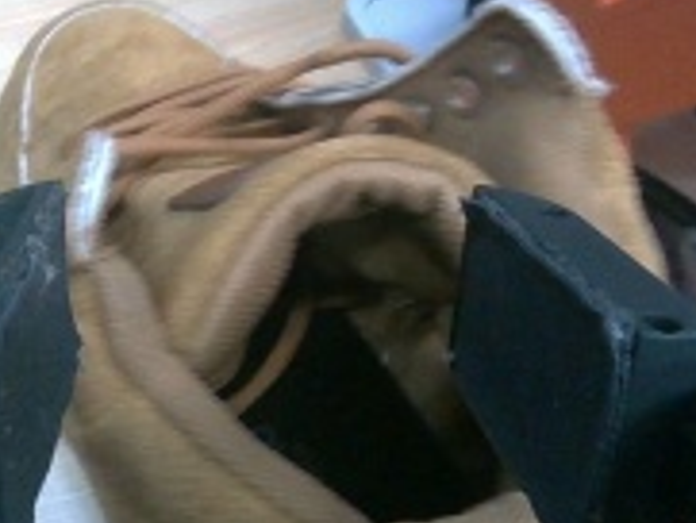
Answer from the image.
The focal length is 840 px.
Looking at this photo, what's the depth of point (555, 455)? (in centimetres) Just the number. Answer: 8.8
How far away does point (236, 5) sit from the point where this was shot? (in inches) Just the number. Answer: 15.4
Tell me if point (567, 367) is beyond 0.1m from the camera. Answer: no
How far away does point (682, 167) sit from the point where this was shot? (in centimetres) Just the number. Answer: 28.9
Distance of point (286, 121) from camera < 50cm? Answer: yes
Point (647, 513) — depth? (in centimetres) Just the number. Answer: 8.3
